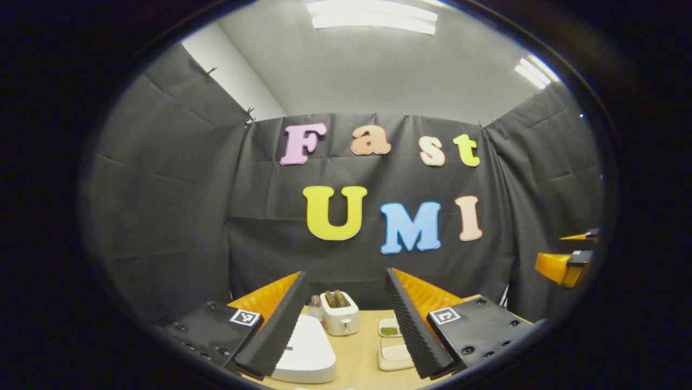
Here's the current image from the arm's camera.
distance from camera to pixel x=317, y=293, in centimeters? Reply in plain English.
About 85 centimeters from the camera.

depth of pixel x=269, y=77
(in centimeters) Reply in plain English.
I'd estimate 193 centimeters.

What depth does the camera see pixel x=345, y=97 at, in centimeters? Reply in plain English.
I'd estimate 244 centimeters.

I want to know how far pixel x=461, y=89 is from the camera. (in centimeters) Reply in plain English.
I'd say 171 centimeters.

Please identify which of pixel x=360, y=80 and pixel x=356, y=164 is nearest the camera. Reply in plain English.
Pixel x=356, y=164 is closest.

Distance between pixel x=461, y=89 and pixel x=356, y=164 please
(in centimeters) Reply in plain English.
Roughly 243 centimeters in a straight line.

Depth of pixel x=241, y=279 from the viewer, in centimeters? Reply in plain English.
It's about 85 centimeters away.

